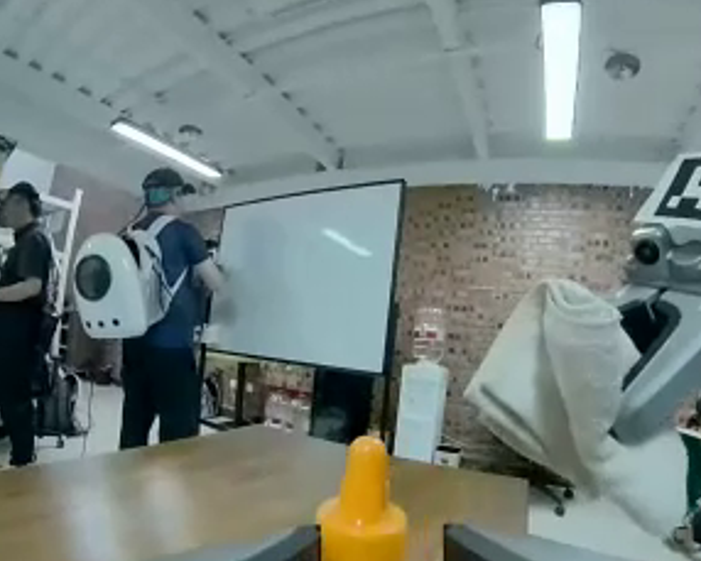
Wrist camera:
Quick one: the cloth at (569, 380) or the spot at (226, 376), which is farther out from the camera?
spot at (226, 376)
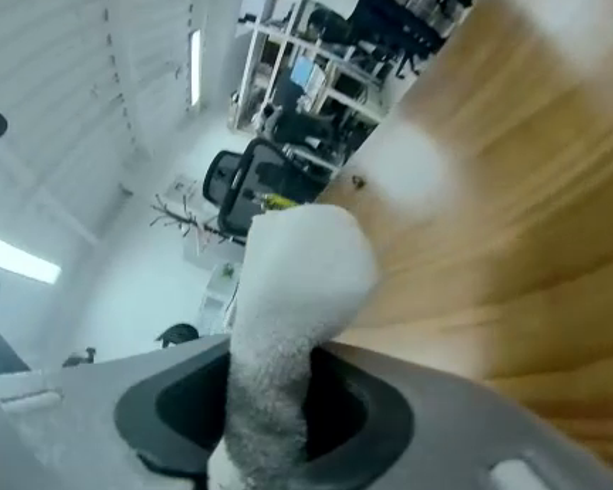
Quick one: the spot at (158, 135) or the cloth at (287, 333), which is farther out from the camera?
spot at (158, 135)
